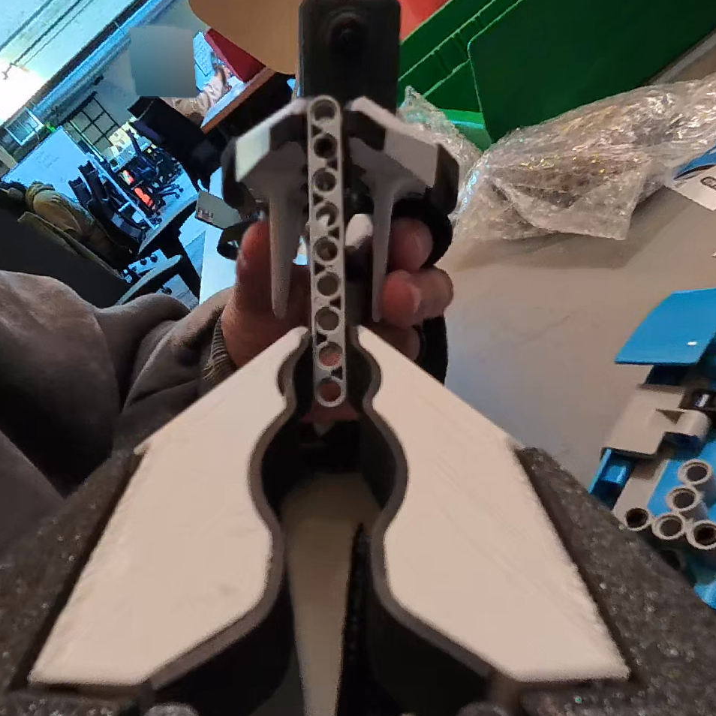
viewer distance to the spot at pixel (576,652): 2.5 inches
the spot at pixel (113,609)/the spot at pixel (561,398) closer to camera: the spot at pixel (113,609)
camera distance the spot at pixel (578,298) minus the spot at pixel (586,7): -3.9 inches
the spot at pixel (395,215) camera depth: 8.9 inches
